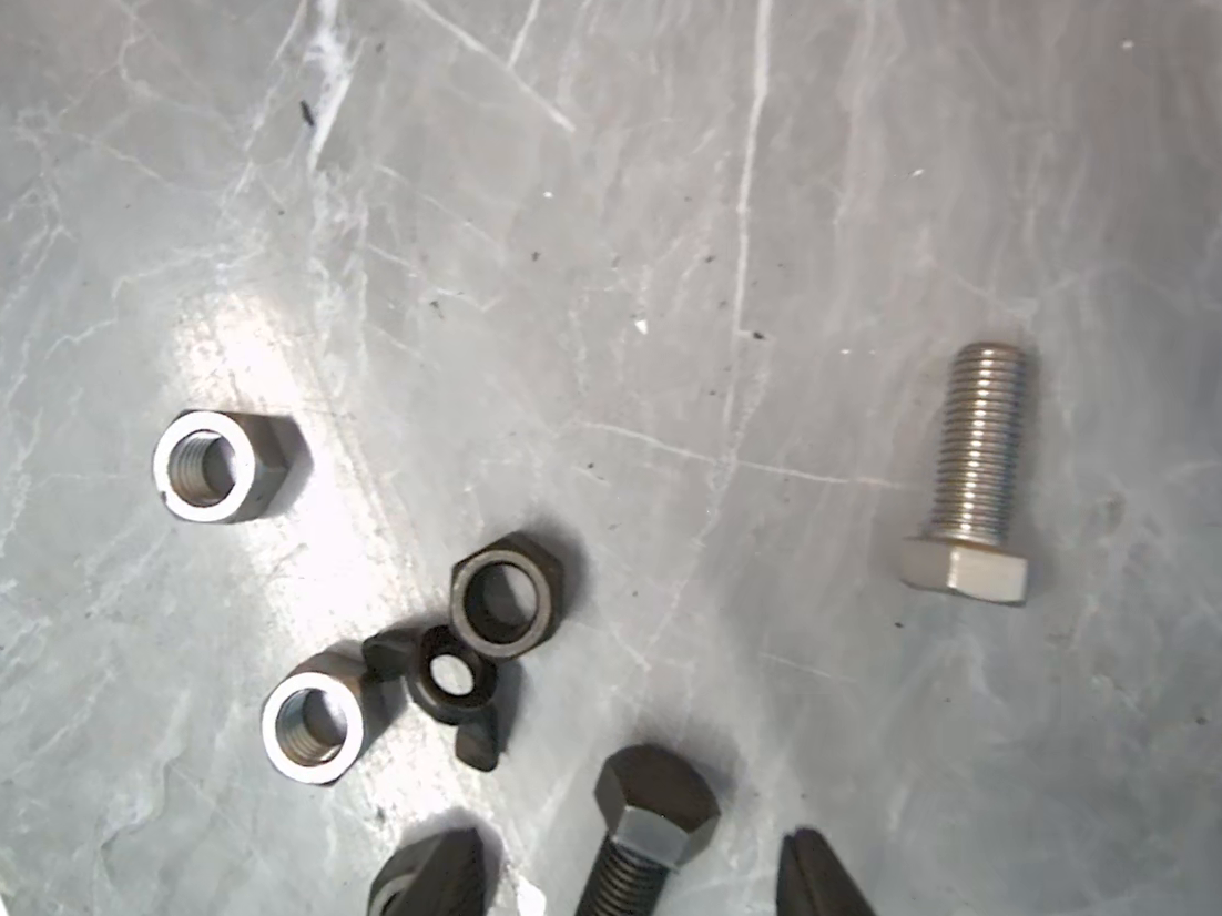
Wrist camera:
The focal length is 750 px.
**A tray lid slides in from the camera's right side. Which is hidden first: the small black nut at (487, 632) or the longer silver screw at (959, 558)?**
the longer silver screw

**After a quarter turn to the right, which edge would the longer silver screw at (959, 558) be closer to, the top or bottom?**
bottom

